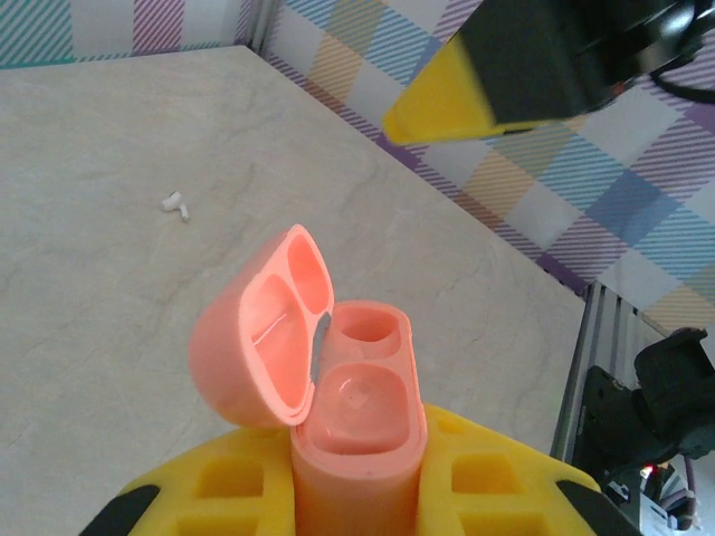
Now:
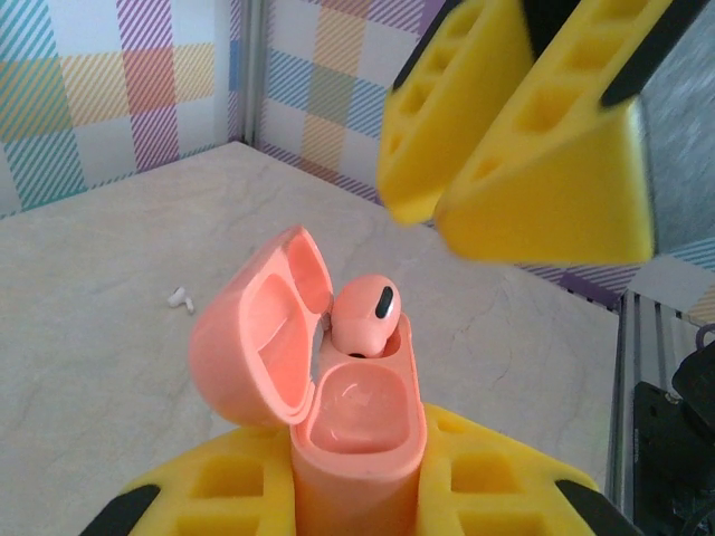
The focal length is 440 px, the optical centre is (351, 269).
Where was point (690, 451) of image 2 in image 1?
[630, 432]
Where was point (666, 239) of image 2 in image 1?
moved
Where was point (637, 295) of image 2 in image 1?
[603, 286]
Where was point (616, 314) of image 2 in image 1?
[582, 300]
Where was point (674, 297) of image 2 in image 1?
[634, 295]
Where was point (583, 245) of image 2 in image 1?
moved
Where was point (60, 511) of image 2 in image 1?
[40, 398]
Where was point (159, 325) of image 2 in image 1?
[150, 227]
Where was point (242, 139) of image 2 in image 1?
[250, 44]
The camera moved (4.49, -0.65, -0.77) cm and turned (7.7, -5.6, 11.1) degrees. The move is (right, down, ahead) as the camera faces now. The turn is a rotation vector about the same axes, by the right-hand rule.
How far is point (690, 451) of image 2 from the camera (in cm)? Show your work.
Same point in image 1: (630, 432)
Lens distortion: small
With the camera's turn undone = (630, 432) rotated by (-7.7, 5.6, -11.1) degrees = (750, 448)
Disparity in x = 750 − 690 = 60 px
Pixels from centre = 750 − 351 = 399 px
Depth = (focal length × move right − pixels from centre × move ahead) / disparity = (440 × 4.49 − 399 × (-0.77)) / 60 = (1975.6 − (-307.23)) / 60 = 2282.83 / 60 = 38.0 cm
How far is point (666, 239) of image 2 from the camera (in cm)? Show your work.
Same point in image 1: it moved, so can't triangulate
Depth by eye ≈ 8.2 cm
